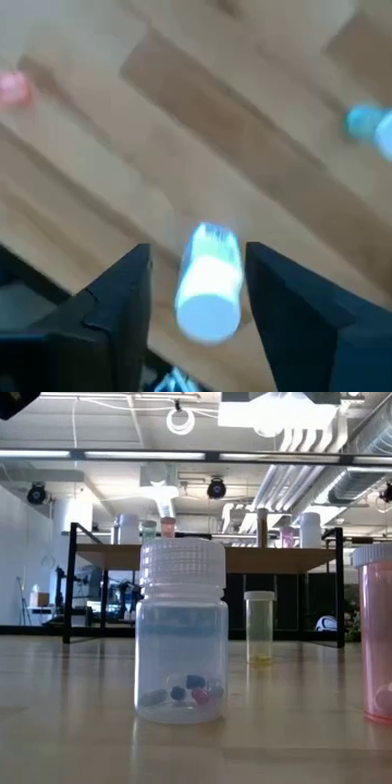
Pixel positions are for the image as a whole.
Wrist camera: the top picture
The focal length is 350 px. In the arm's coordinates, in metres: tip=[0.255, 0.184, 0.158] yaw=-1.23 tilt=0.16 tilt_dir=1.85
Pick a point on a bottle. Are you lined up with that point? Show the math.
Bottle: pixel (209, 294)
Where the gripper would land: (220, 145)
Offset right in the image ≈ -0.001 m
Offset up in the image ≈ -0.071 m
Image right, in the arm's axes = (cos(yaw), sin(yaw)) = (cos(-1.23), sin(-1.23)) = (0.334, -0.942)
Image up, in the arm's axes = (-sin(yaw), cos(yaw)) = (0.942, 0.334)
Move = offset right × image right + offset up × image up = -0.001 × (0.334, -0.942) + (-0.071) × (0.942, 0.334) = (-0.067, -0.023) m
Target = tip + move = (0.255, 0.184) + (-0.067, -0.023) = (0.188, 0.161) m
Distance to move = √((-0.067)² + (-0.023)²) = 0.071 m
Lined up (within 0.02 m)? 0.071 ≥ 0.02, so no
